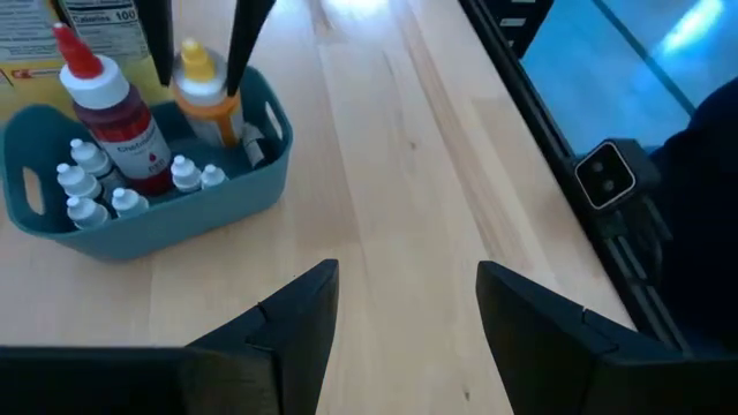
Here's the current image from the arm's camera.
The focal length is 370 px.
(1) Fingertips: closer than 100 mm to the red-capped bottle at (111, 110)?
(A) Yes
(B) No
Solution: (B)
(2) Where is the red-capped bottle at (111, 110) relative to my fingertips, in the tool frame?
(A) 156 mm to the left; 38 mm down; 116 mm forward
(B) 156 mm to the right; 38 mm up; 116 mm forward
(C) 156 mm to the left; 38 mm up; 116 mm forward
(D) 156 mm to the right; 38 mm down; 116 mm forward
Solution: (C)
